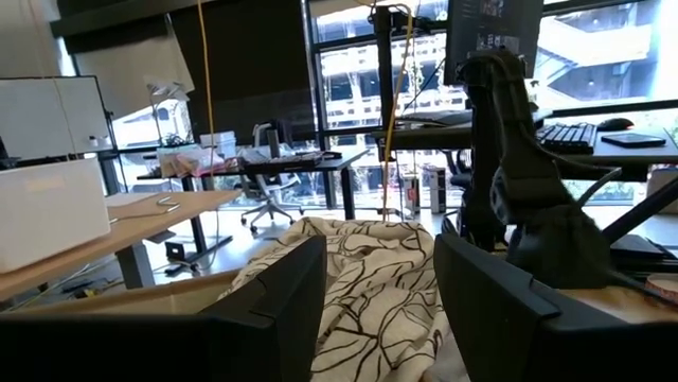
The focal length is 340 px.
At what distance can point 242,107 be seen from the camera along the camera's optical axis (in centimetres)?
343.8

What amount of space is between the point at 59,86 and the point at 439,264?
14.499ft

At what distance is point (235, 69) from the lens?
3353mm

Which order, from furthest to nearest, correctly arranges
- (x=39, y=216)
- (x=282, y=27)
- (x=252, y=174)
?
(x=282, y=27) → (x=252, y=174) → (x=39, y=216)

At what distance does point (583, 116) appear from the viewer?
10.094 feet

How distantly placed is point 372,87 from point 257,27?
121.7cm

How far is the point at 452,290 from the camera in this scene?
0.087m

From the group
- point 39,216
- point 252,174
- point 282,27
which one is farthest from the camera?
point 282,27

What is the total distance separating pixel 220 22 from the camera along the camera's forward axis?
3267 mm

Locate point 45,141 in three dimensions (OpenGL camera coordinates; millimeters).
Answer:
(-2867, 508, -3267)

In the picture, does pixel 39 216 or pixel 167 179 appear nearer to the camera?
pixel 39 216

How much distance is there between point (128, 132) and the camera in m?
3.746

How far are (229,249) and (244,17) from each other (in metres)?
2.165

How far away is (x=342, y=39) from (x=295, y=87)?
630 mm

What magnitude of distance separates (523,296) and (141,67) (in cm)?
429.3

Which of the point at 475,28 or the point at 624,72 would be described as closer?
the point at 475,28

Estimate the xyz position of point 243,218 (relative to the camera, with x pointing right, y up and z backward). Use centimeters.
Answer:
(-100.1, -23.8, -346.2)

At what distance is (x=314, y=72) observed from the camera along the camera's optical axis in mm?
3311

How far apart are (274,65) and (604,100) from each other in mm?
3024

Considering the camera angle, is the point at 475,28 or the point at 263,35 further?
the point at 263,35

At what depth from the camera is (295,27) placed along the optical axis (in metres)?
3.147

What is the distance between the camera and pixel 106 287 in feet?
7.960

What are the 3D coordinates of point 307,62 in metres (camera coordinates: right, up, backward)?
(-0.323, 1.240, -3.209)
